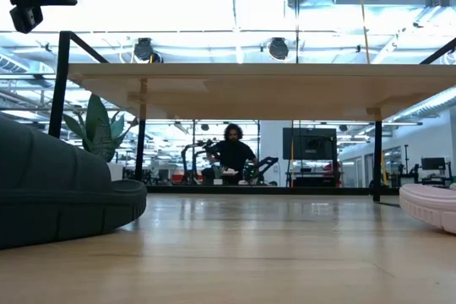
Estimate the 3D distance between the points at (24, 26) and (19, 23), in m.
0.007
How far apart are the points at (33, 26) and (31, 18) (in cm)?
1.4
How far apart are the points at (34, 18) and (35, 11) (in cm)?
2.6
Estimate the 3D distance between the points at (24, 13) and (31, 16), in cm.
1.1
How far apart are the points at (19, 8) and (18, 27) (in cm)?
3.1
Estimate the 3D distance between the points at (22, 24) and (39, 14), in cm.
5.3
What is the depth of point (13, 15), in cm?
45.0
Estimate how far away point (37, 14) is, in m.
0.50
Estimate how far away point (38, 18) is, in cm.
49.6
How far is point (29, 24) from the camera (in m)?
0.48
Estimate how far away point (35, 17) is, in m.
0.49
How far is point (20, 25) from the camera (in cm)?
46.3
